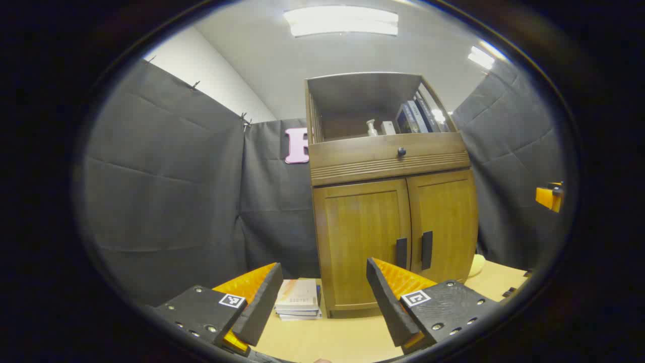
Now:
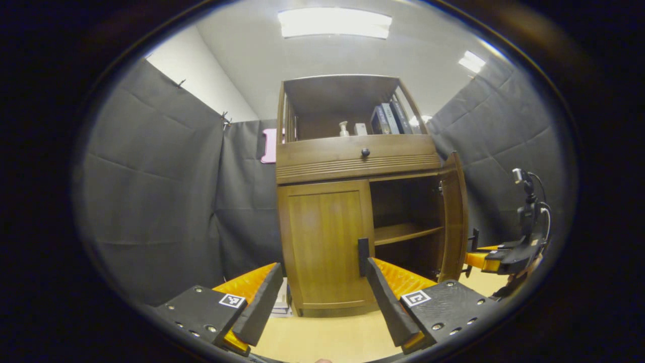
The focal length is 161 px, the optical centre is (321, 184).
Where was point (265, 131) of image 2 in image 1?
[287, 131]
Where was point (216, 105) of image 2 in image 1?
[234, 106]
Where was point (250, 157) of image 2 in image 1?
[273, 157]
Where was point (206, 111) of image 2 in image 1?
[225, 112]
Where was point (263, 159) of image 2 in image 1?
[287, 159]
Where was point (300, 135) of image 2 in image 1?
[326, 134]
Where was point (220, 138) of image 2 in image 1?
[241, 139]
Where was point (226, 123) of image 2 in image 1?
[246, 124]
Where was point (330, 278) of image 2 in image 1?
hidden
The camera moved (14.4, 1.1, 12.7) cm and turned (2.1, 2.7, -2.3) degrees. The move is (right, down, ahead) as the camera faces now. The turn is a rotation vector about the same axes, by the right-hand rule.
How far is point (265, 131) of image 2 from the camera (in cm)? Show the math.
In image 1: (287, 131)
Lens distortion: too large to triangulate
Depth ≈ 122.2 cm
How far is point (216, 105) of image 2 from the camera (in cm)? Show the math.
In image 1: (234, 106)
Lens distortion: too large to triangulate
Depth ≈ 138.6 cm
